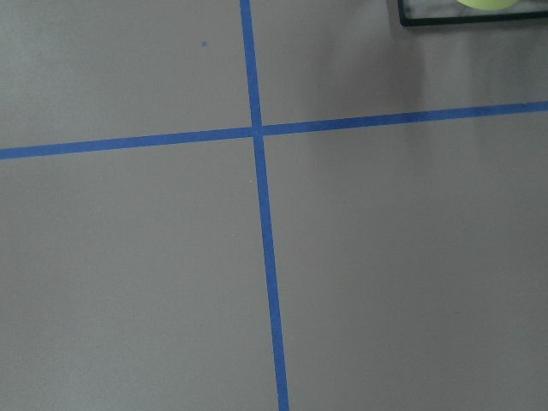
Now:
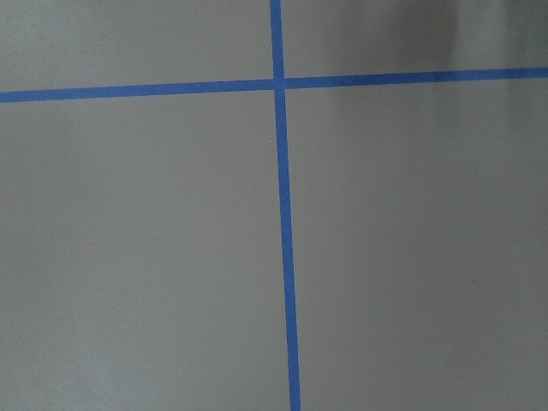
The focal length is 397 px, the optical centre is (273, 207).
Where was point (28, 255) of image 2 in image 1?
[18, 308]
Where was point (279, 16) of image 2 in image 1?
[254, 67]
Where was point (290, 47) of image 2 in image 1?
[266, 96]
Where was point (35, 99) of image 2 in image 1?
[22, 156]
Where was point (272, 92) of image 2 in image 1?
[251, 139]
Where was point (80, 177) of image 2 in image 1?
[68, 229]
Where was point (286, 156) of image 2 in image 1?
[267, 199]
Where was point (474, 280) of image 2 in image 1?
[457, 312]
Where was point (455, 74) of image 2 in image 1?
[425, 115]
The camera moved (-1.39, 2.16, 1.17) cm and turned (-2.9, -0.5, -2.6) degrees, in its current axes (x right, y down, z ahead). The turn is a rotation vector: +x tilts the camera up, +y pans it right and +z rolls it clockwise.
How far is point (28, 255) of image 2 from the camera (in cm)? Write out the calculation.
In image 1: (18, 308)
Lens distortion: small
Corrected for the turn = (18, 308) rotated by (2.9, 0.5, 2.6) degrees = (22, 275)
Parallax in y = 275 - 255 = 20 px
Pixels from centre = 275 - 207 = 68 px
Depth = (focal length · move down - pixels from centre · move ahead) / parallax = (397 · 2.16 - 68 · 1.17) / 20 = (857.52 - 79.56) / 20 = 777.96 / 20 = 38.9 cm
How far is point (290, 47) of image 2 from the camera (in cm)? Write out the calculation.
In image 1: (266, 96)
Lens distortion: small
Corrected for the turn = (266, 96) rotated by (2.9, 0.5, 2.6) degrees = (275, 74)
Parallax in y = 74 - 47 = 27 px
Pixels from centre = 74 - 207 = -133 px
Depth = (focal length · move down - pixels from centre · move ahead) / parallax = (397 · 2.16 - (-133) · 1.17) / 27 = (857.52 - (-155.61)) / 27 = 1013.13 / 27 = 37.5 cm
